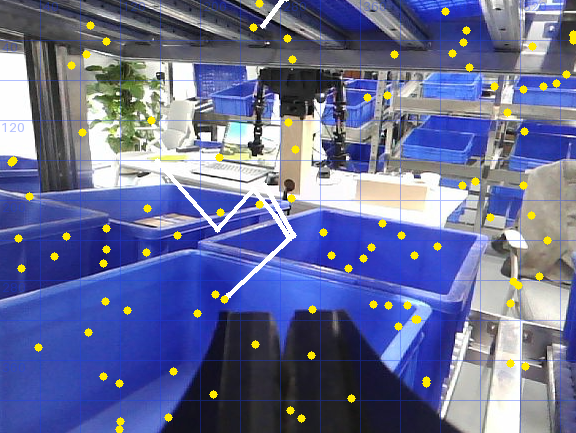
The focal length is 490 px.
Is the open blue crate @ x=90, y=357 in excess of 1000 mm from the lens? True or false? false
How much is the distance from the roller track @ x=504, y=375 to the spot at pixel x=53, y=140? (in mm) 964
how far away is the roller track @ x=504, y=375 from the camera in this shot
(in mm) 730
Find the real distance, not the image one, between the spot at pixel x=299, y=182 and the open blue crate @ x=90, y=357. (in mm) 1339
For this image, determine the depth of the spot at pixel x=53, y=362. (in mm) 454
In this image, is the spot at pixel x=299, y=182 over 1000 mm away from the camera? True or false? true
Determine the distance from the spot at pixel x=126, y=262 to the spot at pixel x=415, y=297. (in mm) 429
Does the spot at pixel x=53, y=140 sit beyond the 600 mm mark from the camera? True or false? true
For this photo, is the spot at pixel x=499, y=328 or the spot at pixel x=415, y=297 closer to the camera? spot at pixel x=415, y=297
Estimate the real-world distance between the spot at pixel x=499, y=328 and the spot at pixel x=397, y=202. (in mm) 779
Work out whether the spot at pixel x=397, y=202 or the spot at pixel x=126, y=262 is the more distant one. spot at pixel x=397, y=202
